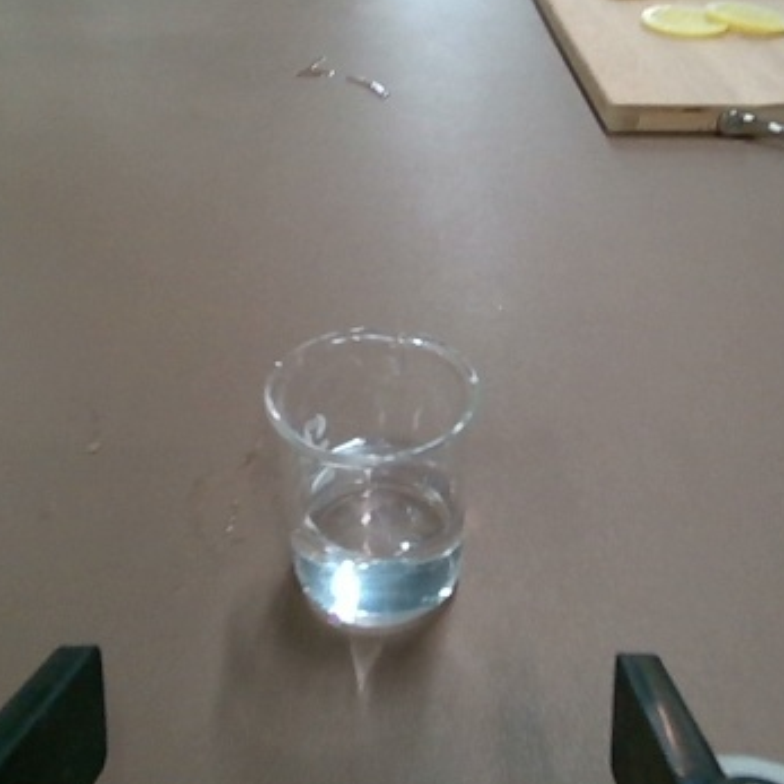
The cup at (369, 410) lies ahead of the gripper tips, along the gripper axis, by 125 mm.
Going by the hand-eye camera, the hand must shift toward the cup at (369, 410) up.
